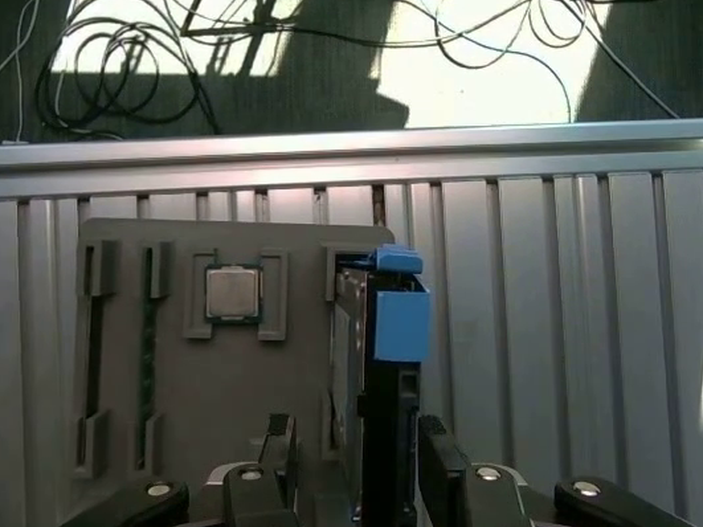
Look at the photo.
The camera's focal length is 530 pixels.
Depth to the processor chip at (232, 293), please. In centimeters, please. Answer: About 33.3 centimeters.
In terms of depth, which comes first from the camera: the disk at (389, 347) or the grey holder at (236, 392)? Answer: Should be the disk.
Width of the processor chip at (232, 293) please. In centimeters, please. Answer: Maybe 3.4 centimeters.
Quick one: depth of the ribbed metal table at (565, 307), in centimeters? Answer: Around 36.1 centimeters.
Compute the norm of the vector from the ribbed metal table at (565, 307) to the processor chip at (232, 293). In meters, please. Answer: It comes to 0.228 meters.
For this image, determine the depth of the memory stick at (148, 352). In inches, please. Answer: It's about 12.9 inches away.
